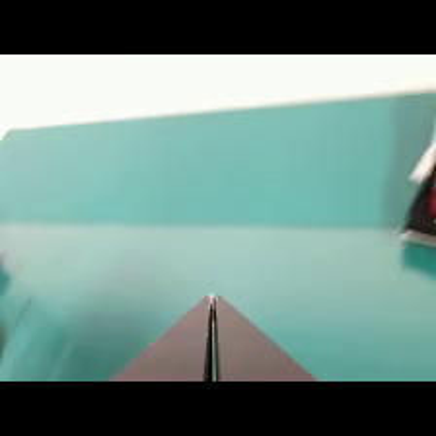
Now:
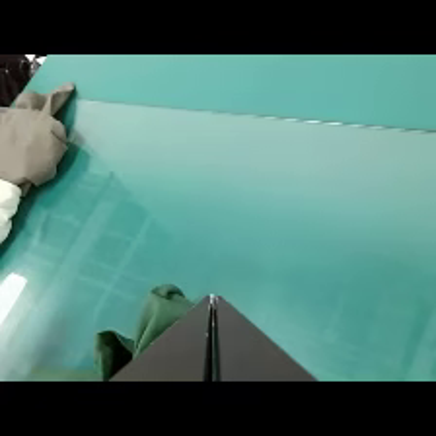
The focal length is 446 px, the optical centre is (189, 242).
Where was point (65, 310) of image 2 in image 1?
out of view
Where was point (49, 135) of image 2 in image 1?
out of view
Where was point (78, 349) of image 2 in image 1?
out of view
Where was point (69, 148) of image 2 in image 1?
out of view
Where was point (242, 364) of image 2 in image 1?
on the gripper
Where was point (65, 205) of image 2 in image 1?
out of view
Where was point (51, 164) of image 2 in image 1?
out of view
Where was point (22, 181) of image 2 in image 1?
out of view
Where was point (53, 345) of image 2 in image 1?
out of view
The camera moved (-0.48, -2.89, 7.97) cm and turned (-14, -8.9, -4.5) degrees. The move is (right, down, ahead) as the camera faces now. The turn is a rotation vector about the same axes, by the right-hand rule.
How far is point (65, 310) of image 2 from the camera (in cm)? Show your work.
In image 1: out of view, so can't triangulate
Estimated depth ≈ 66.5 cm
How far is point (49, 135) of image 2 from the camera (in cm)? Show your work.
In image 1: out of view, so can't triangulate
Estimated depth ≈ 81.0 cm
